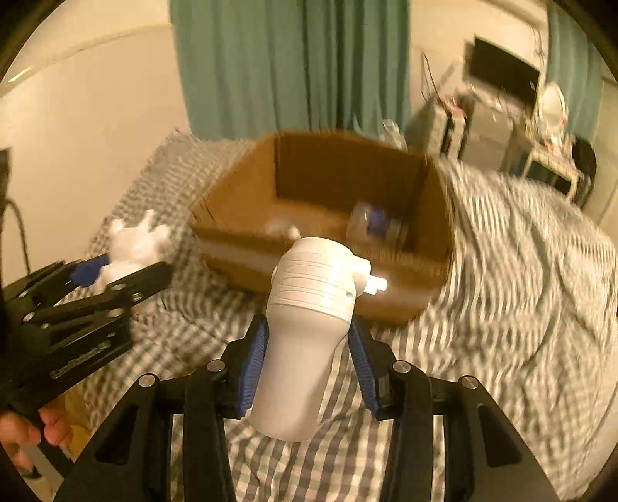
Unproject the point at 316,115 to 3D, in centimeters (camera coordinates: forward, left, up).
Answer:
(206.7, -8.5, 142.7)

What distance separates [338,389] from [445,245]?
200mm

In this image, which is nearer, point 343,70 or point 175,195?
point 175,195

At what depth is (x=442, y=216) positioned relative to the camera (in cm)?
23.5

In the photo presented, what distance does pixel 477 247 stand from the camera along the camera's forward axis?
356 mm

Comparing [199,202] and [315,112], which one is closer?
[199,202]

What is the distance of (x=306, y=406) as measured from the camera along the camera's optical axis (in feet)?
0.314

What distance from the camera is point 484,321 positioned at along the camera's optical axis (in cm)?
28.0

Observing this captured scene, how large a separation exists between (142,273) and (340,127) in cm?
241.5

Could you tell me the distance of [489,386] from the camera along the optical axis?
19.6cm

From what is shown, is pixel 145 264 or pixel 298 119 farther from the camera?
pixel 298 119

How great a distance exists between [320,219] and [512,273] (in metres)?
0.377

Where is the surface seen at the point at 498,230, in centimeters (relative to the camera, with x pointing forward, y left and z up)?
(38.8, -40.5, 6.1)

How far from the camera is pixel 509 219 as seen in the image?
0.402 m

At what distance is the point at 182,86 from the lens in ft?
2.076

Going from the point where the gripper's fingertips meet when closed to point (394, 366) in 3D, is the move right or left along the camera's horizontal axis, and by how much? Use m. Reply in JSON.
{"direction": "right", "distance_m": 0.029}

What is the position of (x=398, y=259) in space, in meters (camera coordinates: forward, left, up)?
(0.200, -0.079, 0.000)

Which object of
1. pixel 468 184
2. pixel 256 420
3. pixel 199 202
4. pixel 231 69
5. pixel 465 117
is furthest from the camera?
pixel 465 117

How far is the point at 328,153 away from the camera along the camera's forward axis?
1.221ft

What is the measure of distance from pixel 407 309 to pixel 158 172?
0.674 meters

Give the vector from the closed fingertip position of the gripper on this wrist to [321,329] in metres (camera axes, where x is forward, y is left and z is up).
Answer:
(-0.030, -0.005, 0.006)

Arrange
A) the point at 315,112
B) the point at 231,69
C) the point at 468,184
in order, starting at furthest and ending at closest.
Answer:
1. the point at 315,112
2. the point at 231,69
3. the point at 468,184

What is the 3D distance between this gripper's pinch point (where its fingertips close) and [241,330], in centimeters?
20.5

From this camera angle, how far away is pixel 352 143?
1.142 ft

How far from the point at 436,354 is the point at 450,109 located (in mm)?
1899

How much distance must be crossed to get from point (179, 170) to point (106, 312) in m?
0.592

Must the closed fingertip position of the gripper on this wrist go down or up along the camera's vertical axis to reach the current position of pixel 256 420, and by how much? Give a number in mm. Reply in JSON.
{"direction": "down", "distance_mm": 43}
